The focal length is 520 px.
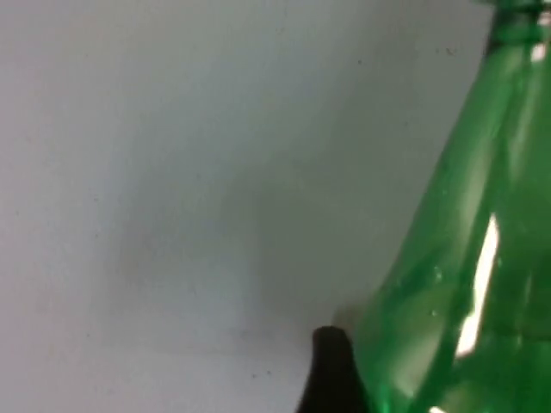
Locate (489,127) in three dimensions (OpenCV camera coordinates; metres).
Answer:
(0.046, -0.020, 0.112)

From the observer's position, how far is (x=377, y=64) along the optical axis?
11.1 cm

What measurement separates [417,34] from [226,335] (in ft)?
0.264

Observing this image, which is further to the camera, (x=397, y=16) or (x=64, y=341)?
(x=64, y=341)

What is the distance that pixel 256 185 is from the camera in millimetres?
119

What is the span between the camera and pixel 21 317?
128mm

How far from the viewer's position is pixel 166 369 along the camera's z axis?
131mm

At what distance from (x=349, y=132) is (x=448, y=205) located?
0.090 ft

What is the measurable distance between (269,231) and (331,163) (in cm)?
2.1

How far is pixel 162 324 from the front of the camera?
128mm

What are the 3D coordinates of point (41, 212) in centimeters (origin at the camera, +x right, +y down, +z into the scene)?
(-5.3, -0.2, 12.1)

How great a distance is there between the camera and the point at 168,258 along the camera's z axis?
0.124m

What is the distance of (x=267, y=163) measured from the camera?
0.384ft

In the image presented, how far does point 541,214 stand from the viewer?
11.3cm

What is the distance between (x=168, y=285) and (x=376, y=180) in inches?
2.15

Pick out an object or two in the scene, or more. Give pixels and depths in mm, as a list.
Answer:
- green shoulder (455, 284): 120 mm
